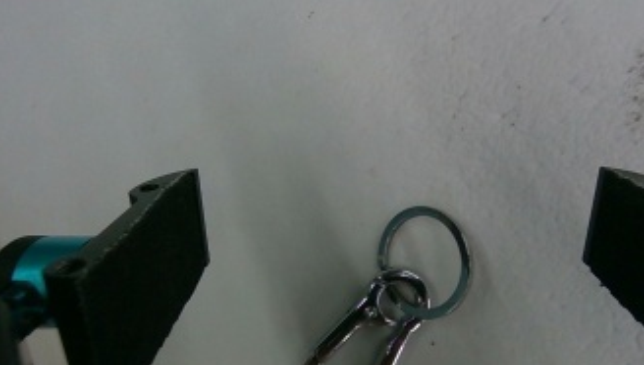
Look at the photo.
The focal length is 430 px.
Question: Estimate the camera's range to pixel (191, 61).
Answer: Its depth is about 149 mm.

Question: which one is more distant pixel (501, 254) or pixel (591, 265)
Answer: Pixel (501, 254) sits farther back.

Question: how far away is pixel (576, 85) from the camera in this shot
Answer: I'd estimate 121 mm.

Question: Is pixel (250, 32) in excess of 280 mm from the lens? Answer yes or no.
Answer: no

Question: Distance between pixel (191, 61) and pixel (576, 85) please
Answer: 124 mm or so.

Question: Distance from pixel (501, 254) to pixel (354, 20)?
Answer: roughly 86 mm

Question: depth of pixel (354, 20)
Answer: Pixel (354, 20) sits about 138 mm away.

Question: what depth is pixel (252, 157) at
Answer: About 140 mm from the camera.

